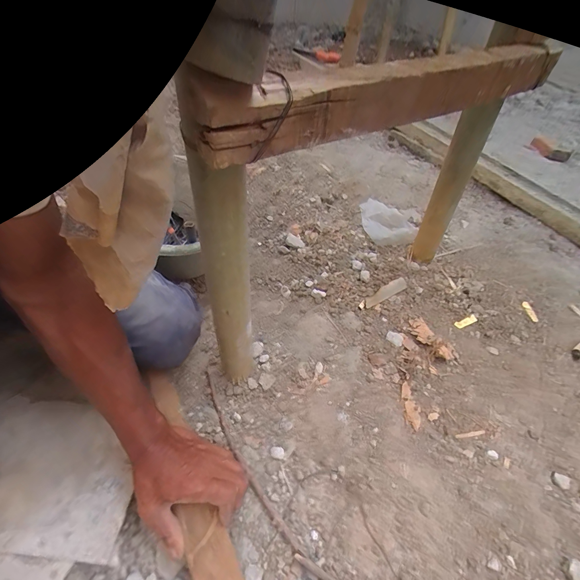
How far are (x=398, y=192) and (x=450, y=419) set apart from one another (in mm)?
690

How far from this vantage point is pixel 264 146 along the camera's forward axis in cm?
26.4

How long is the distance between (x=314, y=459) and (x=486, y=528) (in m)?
0.26

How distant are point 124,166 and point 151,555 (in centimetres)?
46.6

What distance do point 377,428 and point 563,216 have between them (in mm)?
817

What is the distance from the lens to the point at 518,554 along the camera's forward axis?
17.19 inches

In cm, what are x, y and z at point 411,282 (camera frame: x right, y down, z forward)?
(28.5, -1.8, 74.0)

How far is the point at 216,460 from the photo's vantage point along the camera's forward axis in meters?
0.41

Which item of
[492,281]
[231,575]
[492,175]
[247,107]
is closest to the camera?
[247,107]

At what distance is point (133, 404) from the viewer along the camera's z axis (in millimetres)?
377

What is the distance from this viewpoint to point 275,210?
2.889 feet

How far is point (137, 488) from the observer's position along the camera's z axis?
0.38 meters

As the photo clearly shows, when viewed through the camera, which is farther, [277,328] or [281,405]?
[277,328]

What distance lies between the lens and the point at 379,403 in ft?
1.82

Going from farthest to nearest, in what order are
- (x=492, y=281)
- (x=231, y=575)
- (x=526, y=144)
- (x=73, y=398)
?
(x=526, y=144) > (x=492, y=281) > (x=73, y=398) > (x=231, y=575)

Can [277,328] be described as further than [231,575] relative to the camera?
Yes

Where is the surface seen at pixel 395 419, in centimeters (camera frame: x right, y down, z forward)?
(18.1, 22.1, 53.8)

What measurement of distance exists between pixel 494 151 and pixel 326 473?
108.7 centimetres

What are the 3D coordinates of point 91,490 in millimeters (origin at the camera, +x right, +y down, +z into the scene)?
(-263, 265, 418)

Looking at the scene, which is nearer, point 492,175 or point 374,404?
point 374,404

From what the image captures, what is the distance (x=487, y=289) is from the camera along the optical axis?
0.74m

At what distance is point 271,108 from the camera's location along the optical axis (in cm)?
24.7

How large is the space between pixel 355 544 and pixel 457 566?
14.1 centimetres
